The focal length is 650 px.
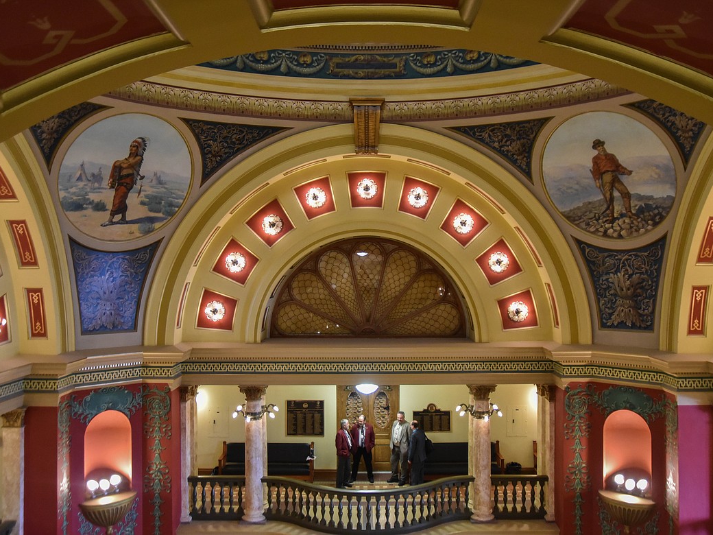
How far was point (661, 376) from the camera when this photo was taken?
464 inches

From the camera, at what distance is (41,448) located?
1148cm

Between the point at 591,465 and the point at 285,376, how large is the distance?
21.5 ft

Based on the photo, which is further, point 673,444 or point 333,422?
point 333,422

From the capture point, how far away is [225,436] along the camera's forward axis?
1885 cm

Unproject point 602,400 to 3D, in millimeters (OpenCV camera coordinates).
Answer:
(4867, 2633, 12715)

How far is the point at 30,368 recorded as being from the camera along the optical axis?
11.3 m

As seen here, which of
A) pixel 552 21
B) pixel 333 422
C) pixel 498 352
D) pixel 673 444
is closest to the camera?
pixel 552 21

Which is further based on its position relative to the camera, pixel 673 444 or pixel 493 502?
pixel 493 502

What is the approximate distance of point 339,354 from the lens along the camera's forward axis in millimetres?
13927

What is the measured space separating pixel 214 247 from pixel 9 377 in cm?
485

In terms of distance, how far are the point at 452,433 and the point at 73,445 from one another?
35.1 feet

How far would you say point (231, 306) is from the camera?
14.4m

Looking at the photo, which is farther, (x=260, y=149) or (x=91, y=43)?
(x=260, y=149)

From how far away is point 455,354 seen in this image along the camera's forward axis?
13869 millimetres

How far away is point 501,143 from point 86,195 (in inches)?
303

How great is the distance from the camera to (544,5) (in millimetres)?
3692

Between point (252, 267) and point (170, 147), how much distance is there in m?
3.52

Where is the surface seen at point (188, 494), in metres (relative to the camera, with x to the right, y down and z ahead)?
(-3.59, 4.86, 13.87)

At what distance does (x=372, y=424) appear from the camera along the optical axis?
18.7 metres

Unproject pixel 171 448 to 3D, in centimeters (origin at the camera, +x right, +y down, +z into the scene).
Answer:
(-376, 366, 1313)

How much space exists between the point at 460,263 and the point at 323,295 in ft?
11.1

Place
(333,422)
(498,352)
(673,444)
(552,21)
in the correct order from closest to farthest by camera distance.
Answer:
(552,21) < (673,444) < (498,352) < (333,422)
